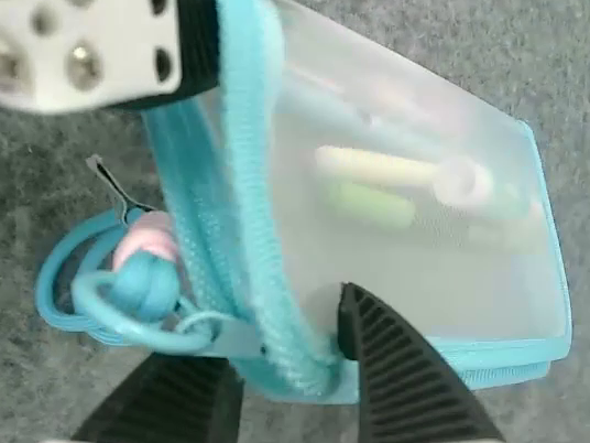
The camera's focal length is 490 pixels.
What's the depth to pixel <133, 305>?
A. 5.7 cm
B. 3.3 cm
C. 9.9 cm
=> C
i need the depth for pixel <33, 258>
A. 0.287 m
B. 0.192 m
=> B
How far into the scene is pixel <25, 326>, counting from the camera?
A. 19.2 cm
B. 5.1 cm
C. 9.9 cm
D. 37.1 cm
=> A
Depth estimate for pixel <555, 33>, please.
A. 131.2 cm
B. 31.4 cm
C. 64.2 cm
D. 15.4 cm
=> B
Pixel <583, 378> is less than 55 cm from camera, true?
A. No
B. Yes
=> B
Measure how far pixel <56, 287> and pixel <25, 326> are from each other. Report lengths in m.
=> 0.017 m
